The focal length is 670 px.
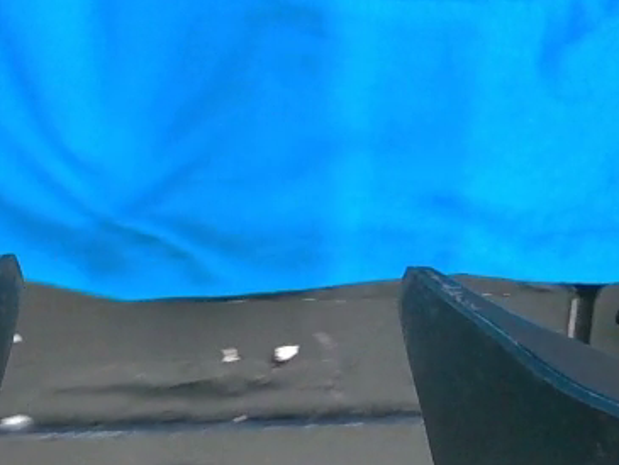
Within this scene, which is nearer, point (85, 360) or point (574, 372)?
point (574, 372)

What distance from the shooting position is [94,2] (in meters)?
0.17

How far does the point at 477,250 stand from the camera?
20.2 cm

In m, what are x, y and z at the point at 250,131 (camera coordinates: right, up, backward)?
(-0.016, 0.028, -0.181)

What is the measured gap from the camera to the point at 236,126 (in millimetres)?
180

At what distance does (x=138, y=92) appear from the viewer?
6.82 inches

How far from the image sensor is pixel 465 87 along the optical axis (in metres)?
0.19

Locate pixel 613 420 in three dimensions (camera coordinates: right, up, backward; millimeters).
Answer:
(32, -20, -77)

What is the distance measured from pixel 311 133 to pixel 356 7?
0.04m

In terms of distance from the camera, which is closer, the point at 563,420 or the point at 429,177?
the point at 563,420

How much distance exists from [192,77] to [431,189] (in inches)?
2.95

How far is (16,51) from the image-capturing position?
165mm

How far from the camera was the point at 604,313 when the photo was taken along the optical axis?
0.707ft

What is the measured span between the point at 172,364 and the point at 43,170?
0.224ft

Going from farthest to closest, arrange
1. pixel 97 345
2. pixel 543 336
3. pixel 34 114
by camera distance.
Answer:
pixel 97 345
pixel 34 114
pixel 543 336

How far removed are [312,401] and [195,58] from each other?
0.11 m

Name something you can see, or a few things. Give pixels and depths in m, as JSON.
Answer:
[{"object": "blue t-shirt", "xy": [184, 22], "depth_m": 0.170}]

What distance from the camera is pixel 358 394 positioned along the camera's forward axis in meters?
0.21
